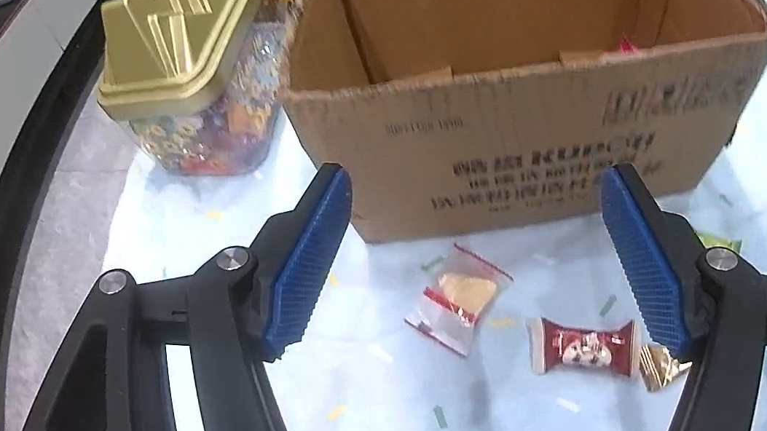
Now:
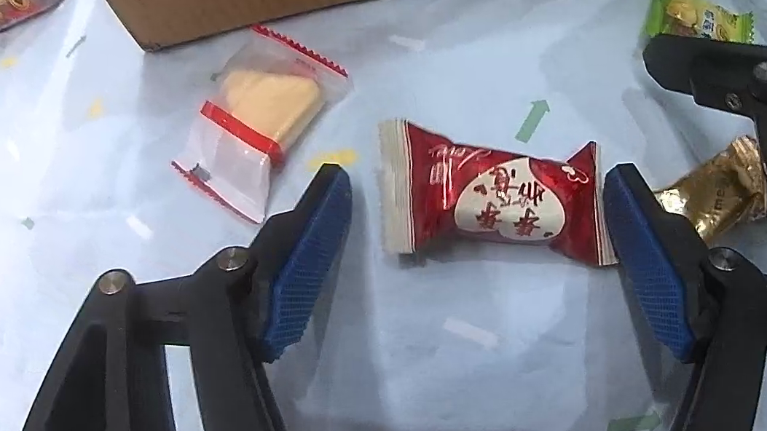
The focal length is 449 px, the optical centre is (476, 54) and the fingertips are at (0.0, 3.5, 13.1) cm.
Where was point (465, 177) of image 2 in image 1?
[568, 342]
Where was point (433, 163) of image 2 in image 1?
[554, 337]
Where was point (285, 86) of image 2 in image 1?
[477, 284]
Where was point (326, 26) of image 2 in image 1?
[494, 242]
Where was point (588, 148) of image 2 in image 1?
[629, 324]
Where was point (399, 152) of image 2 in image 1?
[539, 331]
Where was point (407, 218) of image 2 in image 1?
[542, 358]
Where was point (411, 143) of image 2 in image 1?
[544, 327]
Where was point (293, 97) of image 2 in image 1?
[483, 291]
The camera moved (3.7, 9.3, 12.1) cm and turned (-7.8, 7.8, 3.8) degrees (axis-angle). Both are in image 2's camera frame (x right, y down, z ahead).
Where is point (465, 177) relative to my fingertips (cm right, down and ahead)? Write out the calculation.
Same point in image 1: (568, 342)
Lens distortion: too large to triangulate
Depth ~ 10.9 cm
Right of the camera = (x - centre x) * depth / focal length = (465 - 476) * 10.9 / 449 = -0.3 cm
Down from the camera = (y - centre y) * depth / focal length = (177 - 54) * 10.9 / 449 = 3.0 cm
From the fingertips = (right, down, depth) - fingertips = (-0.3, 3.0, 10.9) - (0.0, 3.5, 13.1) = (-0.3, -0.5, -2.2) cm
Would closing now pinch that exact spot? yes
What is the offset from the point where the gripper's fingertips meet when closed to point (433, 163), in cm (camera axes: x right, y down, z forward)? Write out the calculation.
Same point in image 1: (554, 337)
Lens distortion: too large to triangulate
Depth ~ 11.3 cm
Right of the camera = (x - centre x) * depth / focal length = (433 - 476) * 11.3 / 449 = -1.1 cm
Down from the camera = (y - centre y) * depth / focal length = (163 - 54) * 11.3 / 449 = 2.7 cm
From the fingertips = (right, down, depth) - fingertips = (-1.1, 2.7, 11.3) - (0.0, 3.5, 13.1) = (-1.1, -0.8, -1.8) cm
Would closing now pinch that exact spot? maybe
